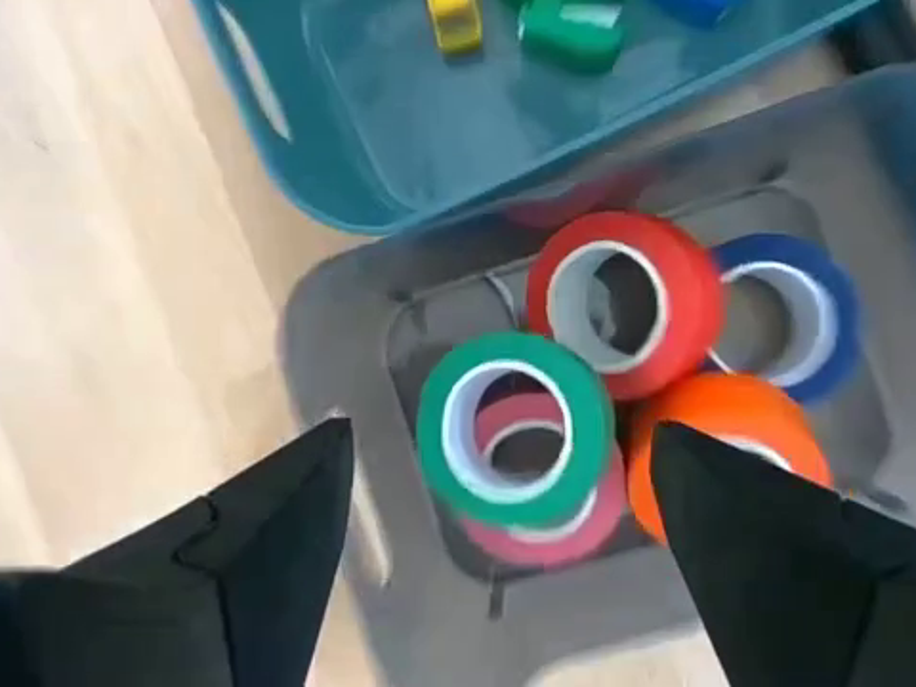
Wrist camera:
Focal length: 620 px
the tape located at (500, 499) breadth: 6.1 centimeters.
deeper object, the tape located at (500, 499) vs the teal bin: The teal bin.
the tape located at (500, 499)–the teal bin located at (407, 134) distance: 14.7 centimeters.
